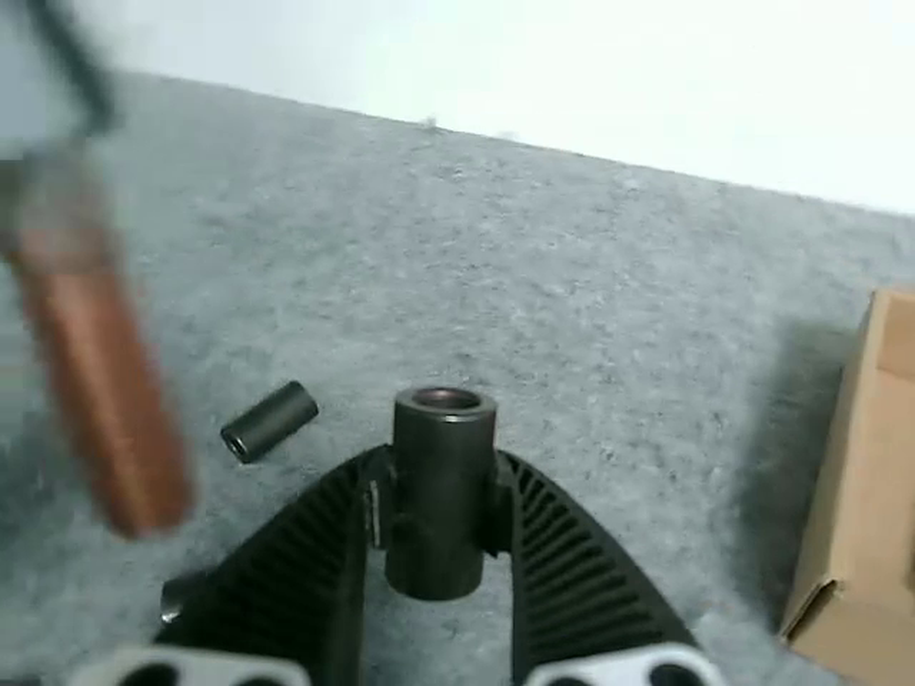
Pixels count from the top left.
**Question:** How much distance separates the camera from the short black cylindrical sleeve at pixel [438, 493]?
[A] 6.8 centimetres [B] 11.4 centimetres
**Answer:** B

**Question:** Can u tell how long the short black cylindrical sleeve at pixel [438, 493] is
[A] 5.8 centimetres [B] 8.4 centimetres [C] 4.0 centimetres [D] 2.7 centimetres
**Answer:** C

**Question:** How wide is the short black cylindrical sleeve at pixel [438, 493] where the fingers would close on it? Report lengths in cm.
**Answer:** 1.9 centimetres

